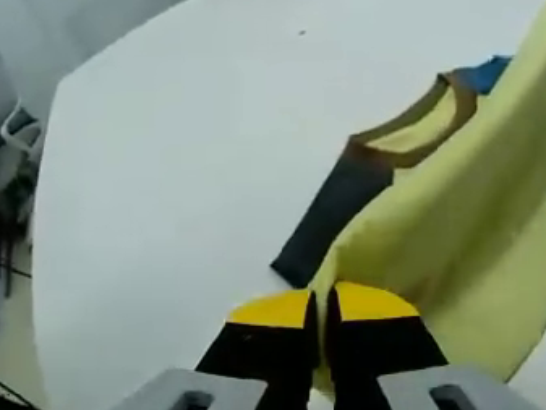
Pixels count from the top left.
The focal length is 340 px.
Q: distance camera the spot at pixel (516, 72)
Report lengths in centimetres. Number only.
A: 13.5
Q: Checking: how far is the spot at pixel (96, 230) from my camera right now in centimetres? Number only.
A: 34.9
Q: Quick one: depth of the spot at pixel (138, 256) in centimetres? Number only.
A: 30.4
